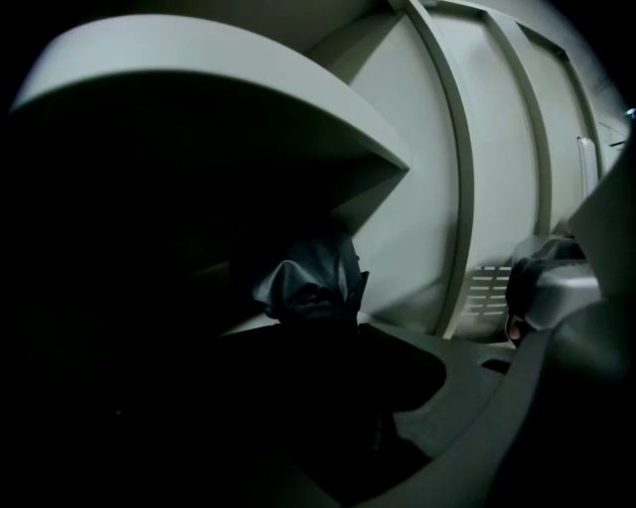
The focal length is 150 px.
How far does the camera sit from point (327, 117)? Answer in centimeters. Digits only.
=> 4.5
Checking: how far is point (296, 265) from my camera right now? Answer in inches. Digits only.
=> 4.1
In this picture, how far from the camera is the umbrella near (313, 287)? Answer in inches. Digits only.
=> 4.1
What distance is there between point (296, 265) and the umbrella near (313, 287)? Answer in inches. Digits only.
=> 0.8
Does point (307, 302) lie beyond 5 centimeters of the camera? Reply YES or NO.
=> YES.
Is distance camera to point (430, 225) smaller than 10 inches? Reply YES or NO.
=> YES.
